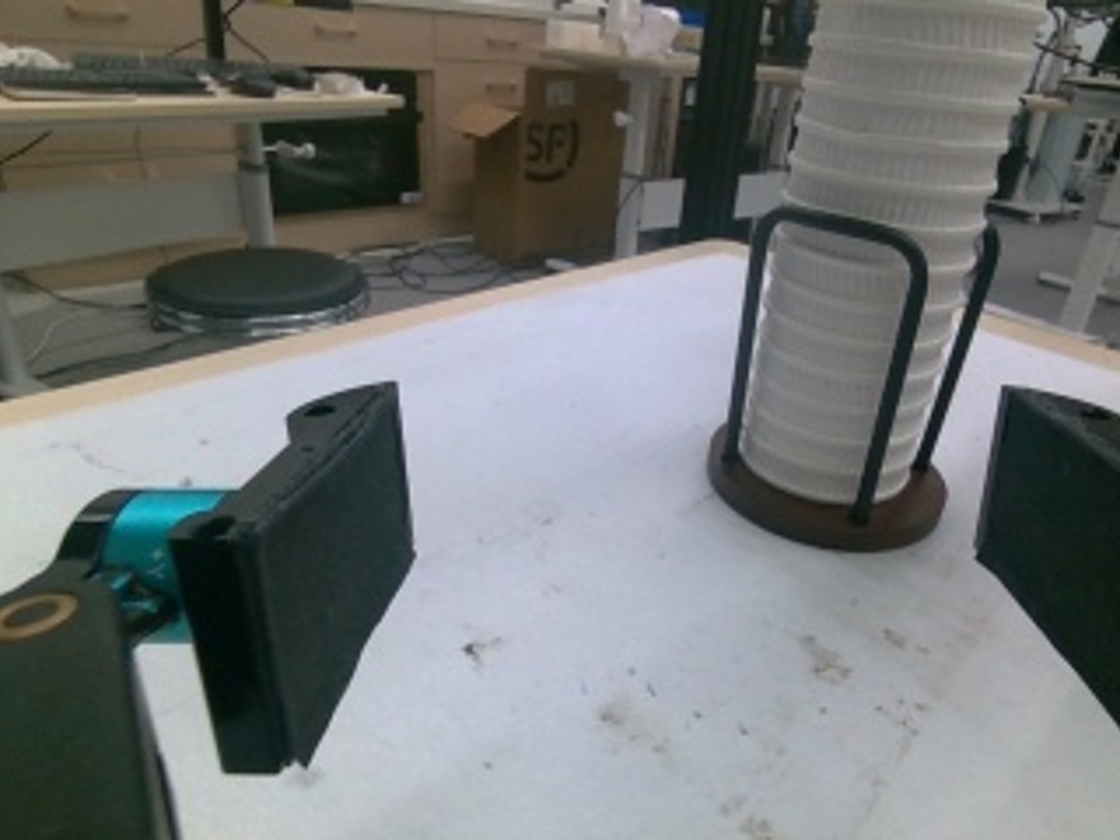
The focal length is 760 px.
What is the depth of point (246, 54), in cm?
225.6
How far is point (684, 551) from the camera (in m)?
0.300
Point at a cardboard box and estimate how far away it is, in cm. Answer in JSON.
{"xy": [547, 148], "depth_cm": 257.9}
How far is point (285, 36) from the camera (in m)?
2.310
